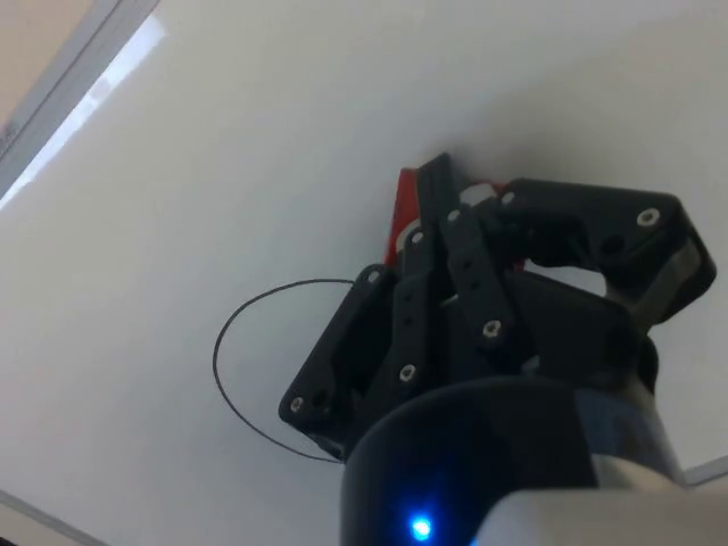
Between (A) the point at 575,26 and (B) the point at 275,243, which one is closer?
(A) the point at 575,26

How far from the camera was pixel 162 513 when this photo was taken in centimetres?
50.2

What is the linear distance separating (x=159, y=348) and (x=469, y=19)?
0.787 ft

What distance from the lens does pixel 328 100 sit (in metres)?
0.273

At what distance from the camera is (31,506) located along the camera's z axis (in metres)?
0.517

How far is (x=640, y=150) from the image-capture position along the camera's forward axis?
0.888 ft

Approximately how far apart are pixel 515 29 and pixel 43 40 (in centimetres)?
18.0

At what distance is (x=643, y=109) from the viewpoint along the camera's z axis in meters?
0.260

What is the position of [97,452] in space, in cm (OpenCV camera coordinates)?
(-17.7, 11.0, 45.9)

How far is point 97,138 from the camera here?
29.8 cm

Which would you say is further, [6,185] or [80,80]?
[6,185]

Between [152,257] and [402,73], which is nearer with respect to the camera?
[402,73]

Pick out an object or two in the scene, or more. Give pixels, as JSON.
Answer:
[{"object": "cube", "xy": [400, 214]}]

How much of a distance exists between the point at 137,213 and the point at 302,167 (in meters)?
0.085

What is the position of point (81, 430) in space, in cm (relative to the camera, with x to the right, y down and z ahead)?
(-18.1, 9.3, 44.4)

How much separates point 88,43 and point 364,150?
115mm

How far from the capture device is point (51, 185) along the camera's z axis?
31.8cm

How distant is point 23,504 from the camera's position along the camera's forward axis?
1.697 ft
